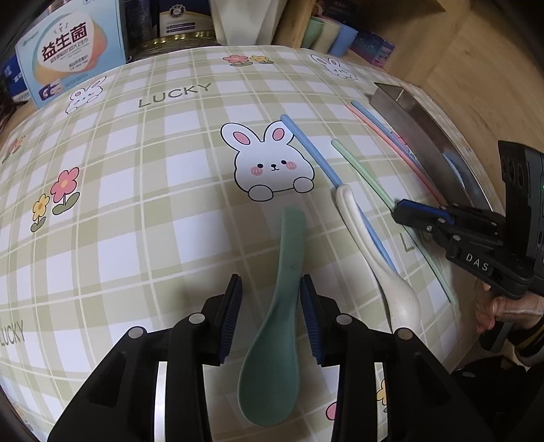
What's the camera's distance to the spot at (336, 367)? Give it in cm. about 11.8 centimeters
What's the camera's distance to the table near (136, 204)? Give it in cm. about 13.6 centimeters
What's the camera's distance to the spot at (383, 281)? Give it in cm. about 14.4 centimeters
What's the camera's distance to the spot at (439, 184)? Give it in cm. about 21.8 centimeters
What's the camera's distance to the spot at (436, 143)? Give it in cm. about 25.4 centimeters
What's the camera's distance to the spot at (381, 243)? Give it in cm. about 16.5 centimeters
Guess how far the spot at (184, 215) is from the lens. Give it in cm. about 14.1 centimeters
Depth estimate for the spot at (173, 149), please. Give it in cm. about 16.2 centimeters
